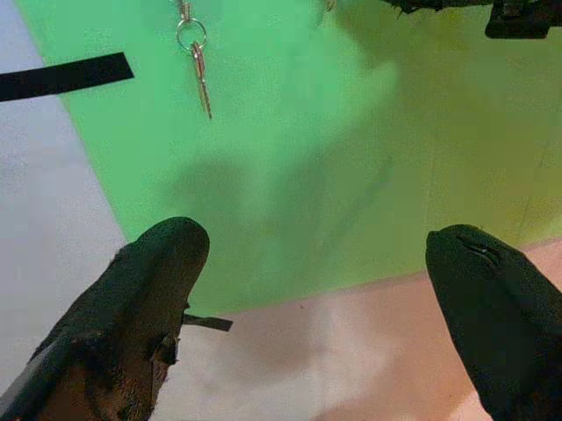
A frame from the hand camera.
(1) Determine the additional camera distance of pixel 19,44 over pixel 455,270. Round it.
Solution: 0.14 m, approximately.
(2) Determine the additional camera distance of pixel 506,203 over pixel 516,360. Round it.
Solution: 0.30 m, approximately.
(3) please estimate depth for pixel 81,33
Round it.
Solution: Somewhere near 0.22 m.
(4) Distance of pixel 274,88 from the lens? Round it.
Solution: Approximately 0.26 m.
(5) Give me the depth of pixel 80,40. Round it.
Solution: The camera is 0.22 m from pixel 80,40.
